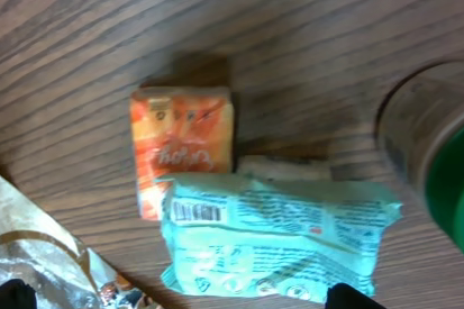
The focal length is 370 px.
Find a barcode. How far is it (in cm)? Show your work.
Pixel: (189, 212)
Edge pixels: (173, 211), (220, 211)
Apparent span = 220 - 173 = 47 px
True span ~ 2.4 cm
Distance from the camera = focal length * true span / apparent span = 370 * 2.4 / 47 = 18.9 cm
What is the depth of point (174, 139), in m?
0.190
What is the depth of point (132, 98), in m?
0.185
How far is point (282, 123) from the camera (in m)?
0.207
